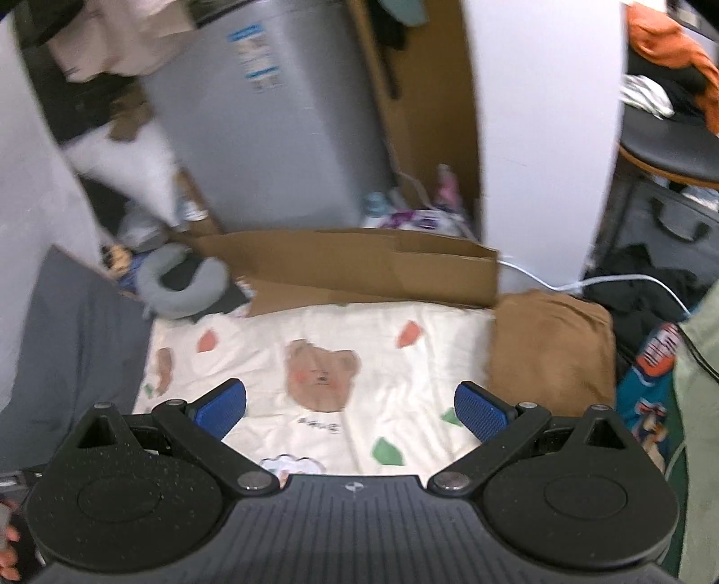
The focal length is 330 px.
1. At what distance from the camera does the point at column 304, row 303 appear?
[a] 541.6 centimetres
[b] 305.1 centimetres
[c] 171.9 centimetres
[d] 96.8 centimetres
[d] 96.8 centimetres
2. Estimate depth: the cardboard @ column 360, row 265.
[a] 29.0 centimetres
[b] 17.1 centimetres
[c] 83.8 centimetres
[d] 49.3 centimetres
[c] 83.8 centimetres
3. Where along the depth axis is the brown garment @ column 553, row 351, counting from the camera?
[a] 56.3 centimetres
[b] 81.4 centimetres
[a] 56.3 centimetres
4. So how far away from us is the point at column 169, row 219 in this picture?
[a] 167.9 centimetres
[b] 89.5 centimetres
[b] 89.5 centimetres
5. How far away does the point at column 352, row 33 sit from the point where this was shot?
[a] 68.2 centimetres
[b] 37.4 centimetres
[a] 68.2 centimetres
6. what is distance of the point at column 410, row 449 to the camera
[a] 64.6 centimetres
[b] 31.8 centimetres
[a] 64.6 centimetres
